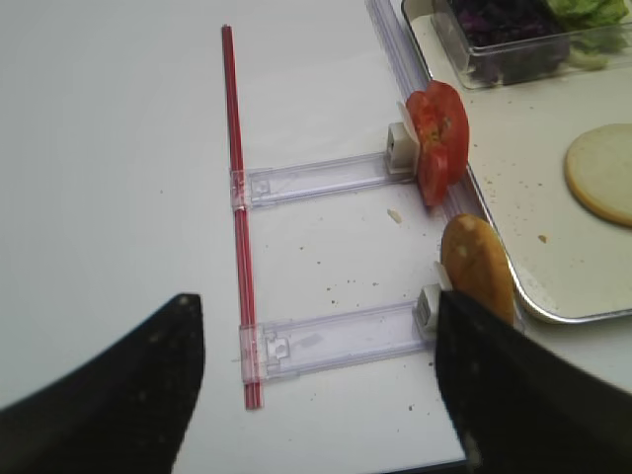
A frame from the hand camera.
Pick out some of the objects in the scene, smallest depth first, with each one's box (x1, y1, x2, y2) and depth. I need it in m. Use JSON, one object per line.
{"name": "round flat bread", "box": [441, 214, 514, 325], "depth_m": 0.269}
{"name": "red rod", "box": [221, 25, 263, 410], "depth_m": 0.319}
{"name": "clear plastic strip", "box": [240, 302, 434, 383], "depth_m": 0.333}
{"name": "red tomato slice", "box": [426, 80, 469, 185], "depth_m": 0.348}
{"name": "red tomato slice", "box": [418, 144, 448, 206], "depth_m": 0.350}
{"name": "white plastic block", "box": [387, 103, 421, 175], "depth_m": 0.373}
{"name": "round flat bread", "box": [565, 123, 632, 226], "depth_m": 0.386}
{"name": "clear plastic strip", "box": [232, 152, 414, 208], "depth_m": 0.409}
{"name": "clear plastic container", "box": [432, 0, 632, 89], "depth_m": 0.433}
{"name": "purple cabbage", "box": [448, 0, 570, 84], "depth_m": 0.457}

